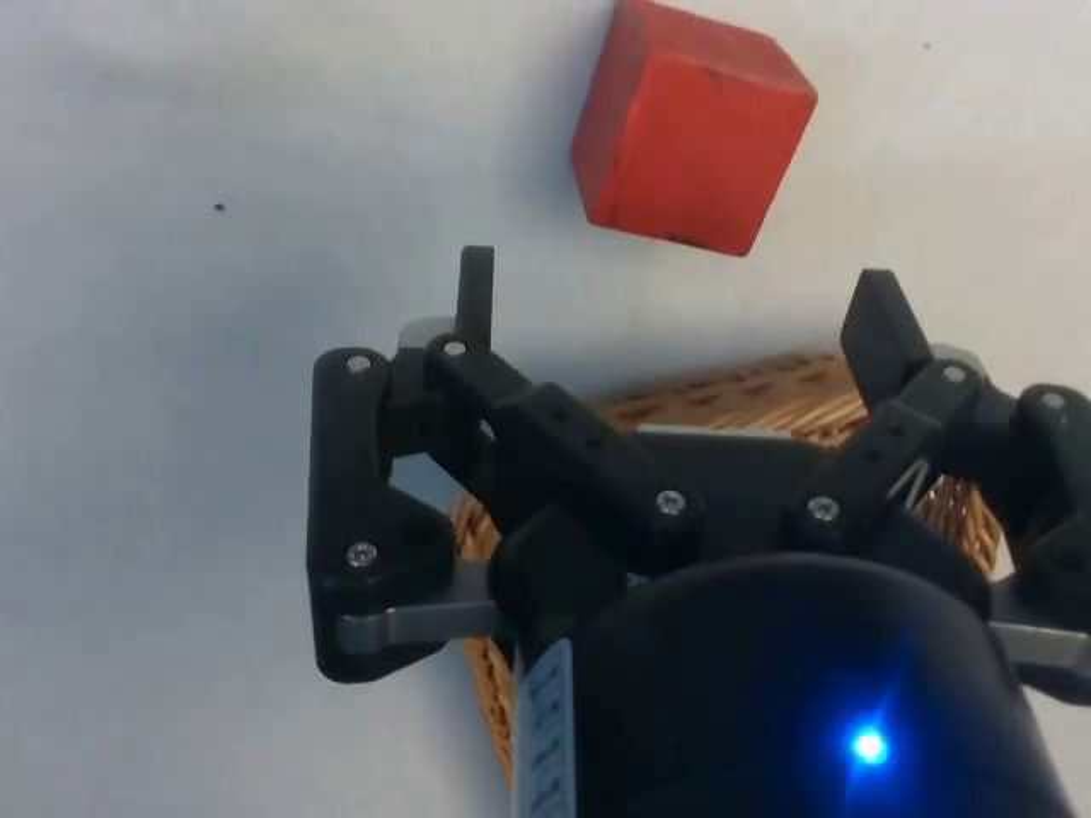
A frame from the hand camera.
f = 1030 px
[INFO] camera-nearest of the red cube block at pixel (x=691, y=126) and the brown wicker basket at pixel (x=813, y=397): The red cube block.
